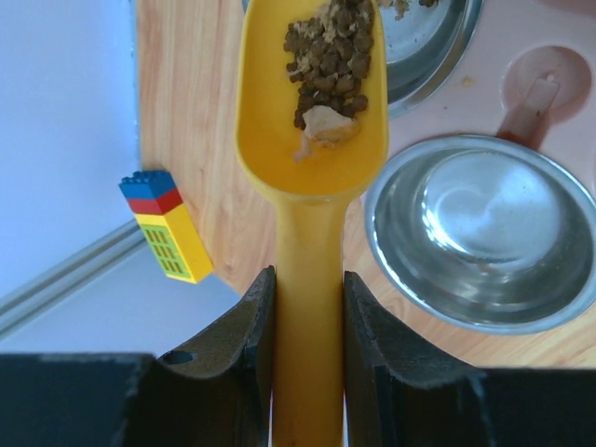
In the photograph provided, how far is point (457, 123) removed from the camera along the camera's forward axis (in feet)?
0.64

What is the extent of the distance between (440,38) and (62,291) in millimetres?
518

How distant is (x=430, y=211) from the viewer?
0.27 meters

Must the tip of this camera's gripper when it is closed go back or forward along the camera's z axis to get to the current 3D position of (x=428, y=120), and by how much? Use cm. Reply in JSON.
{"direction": "forward", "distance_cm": 5.5}

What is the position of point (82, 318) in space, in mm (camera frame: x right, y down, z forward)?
(-268, 119, 509)

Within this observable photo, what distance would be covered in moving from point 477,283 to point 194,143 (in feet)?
0.97

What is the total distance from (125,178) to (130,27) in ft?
0.57

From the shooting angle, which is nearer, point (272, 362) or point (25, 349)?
point (272, 362)

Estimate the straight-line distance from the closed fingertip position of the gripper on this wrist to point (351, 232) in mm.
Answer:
203

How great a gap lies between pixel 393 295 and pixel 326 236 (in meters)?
0.25

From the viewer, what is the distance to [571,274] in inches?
8.42

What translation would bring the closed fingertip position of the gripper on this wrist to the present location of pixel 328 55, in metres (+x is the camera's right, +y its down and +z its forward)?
(0.007, -0.089, 0.019)

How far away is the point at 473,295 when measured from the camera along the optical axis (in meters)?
0.26

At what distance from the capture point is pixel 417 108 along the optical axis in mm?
204

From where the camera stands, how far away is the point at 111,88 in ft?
1.38

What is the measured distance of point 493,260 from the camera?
0.27 meters

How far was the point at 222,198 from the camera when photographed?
0.43 m

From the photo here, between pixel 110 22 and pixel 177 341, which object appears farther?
pixel 177 341

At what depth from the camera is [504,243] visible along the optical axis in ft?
0.85

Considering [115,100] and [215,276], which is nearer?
[115,100]

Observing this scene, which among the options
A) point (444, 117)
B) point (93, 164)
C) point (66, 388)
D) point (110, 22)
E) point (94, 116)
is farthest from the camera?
point (93, 164)

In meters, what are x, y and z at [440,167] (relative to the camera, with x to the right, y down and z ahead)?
(0.089, -0.035, 0.246)

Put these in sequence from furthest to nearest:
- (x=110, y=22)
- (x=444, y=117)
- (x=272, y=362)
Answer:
(x=110, y=22), (x=444, y=117), (x=272, y=362)

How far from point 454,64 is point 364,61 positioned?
1.91 inches

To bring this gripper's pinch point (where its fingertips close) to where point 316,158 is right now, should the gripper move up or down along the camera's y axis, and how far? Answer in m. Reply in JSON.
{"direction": "up", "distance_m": 0.044}

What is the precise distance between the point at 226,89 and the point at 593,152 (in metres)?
0.27

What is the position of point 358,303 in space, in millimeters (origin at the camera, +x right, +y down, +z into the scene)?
(16, 21, 106)
